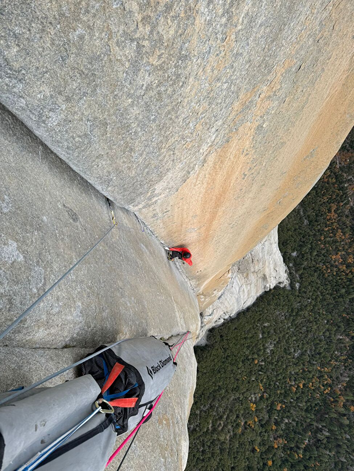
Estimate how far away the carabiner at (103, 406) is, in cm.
159.2
